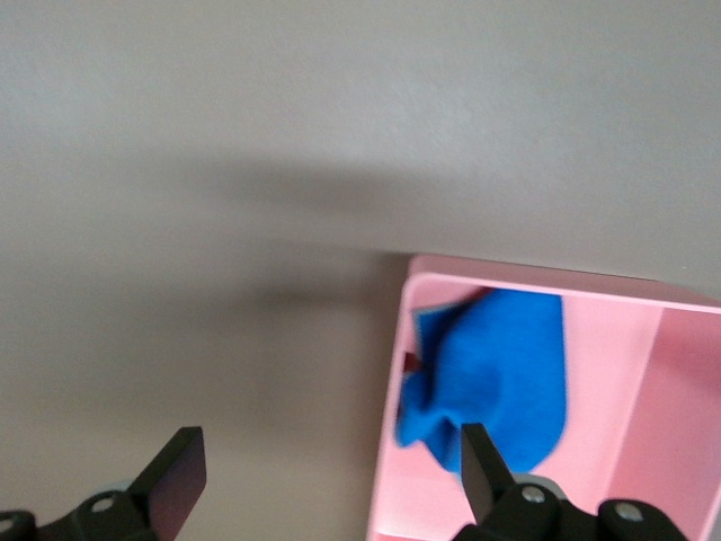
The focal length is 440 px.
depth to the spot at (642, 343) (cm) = 38.7
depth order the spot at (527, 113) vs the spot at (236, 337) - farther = spot at (236, 337)
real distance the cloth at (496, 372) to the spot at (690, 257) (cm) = 19.1
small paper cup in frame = No
